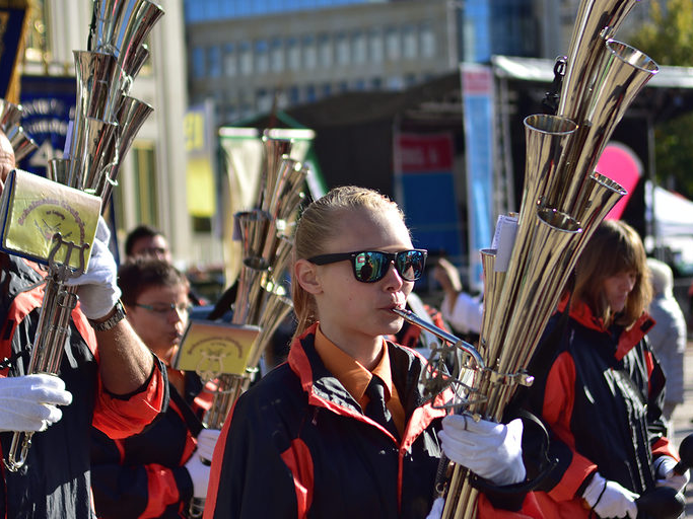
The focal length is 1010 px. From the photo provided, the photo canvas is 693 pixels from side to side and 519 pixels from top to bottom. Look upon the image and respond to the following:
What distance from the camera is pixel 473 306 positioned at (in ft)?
27.2

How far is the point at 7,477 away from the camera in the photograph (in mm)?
2428

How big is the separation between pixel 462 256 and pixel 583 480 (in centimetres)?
1570

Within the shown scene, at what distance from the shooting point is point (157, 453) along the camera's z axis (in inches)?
138

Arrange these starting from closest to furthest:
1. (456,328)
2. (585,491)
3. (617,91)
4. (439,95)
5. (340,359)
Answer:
(617,91)
(340,359)
(585,491)
(456,328)
(439,95)

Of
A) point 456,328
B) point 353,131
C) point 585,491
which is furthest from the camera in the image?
point 353,131

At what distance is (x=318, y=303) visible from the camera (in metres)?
2.29

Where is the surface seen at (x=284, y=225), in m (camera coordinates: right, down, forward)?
(-0.22, -0.12, 3.65)

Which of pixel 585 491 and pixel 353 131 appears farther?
pixel 353 131

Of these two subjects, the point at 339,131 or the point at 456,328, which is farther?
the point at 339,131

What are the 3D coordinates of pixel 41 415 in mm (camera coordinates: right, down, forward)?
(-708, 361, 2337)

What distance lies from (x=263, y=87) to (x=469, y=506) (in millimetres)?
67381

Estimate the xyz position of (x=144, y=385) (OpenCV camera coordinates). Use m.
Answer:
(-0.54, 0.34, 2.69)

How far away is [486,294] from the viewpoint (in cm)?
193

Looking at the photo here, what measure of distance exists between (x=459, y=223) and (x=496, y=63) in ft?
24.0

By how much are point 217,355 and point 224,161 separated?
804cm

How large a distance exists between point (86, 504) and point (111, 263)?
0.65 meters

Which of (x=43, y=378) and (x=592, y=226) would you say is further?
(x=43, y=378)

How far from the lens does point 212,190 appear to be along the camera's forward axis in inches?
660

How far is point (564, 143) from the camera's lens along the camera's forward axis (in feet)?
5.97

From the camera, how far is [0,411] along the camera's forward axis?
2.31 metres

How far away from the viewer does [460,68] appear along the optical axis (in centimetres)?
1215

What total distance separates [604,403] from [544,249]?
5.30ft
